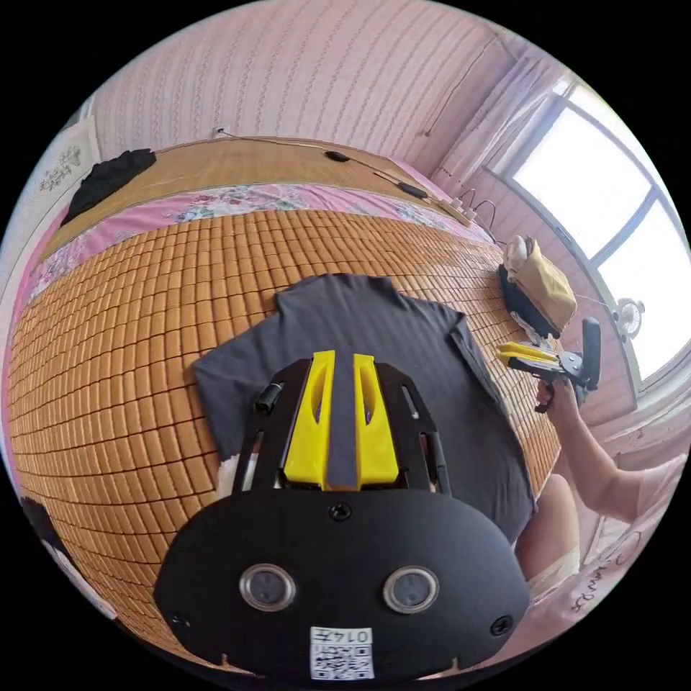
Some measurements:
Point (240, 309) lies at roughly 9 in from the camera.
When point (227, 232) and point (219, 324) are compared by distance to the camera, the closer is point (219, 324).
The direct distance between point (240, 309) and point (310, 350) works out to 4 in.
